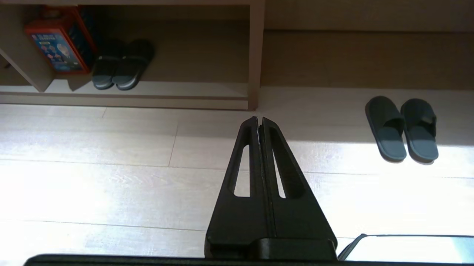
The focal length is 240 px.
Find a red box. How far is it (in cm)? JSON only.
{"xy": [56, 35], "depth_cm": 83.1}
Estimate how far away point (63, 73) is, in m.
0.957
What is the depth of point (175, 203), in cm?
74.0
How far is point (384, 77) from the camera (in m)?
1.004
